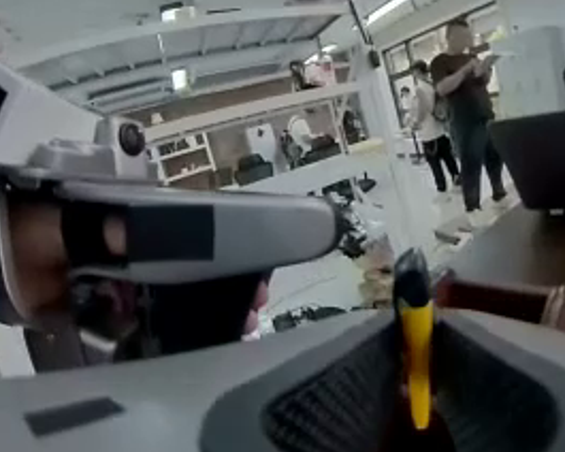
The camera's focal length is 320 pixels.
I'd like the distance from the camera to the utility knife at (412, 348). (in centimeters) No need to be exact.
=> 11 centimeters.
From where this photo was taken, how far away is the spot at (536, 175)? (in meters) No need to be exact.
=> 0.34 meters.
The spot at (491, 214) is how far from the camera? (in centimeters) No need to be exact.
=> 212 centimeters.
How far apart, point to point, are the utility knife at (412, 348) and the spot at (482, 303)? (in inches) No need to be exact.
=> 6 inches.
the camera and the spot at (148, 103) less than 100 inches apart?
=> No.
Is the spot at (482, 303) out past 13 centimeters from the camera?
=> Yes.
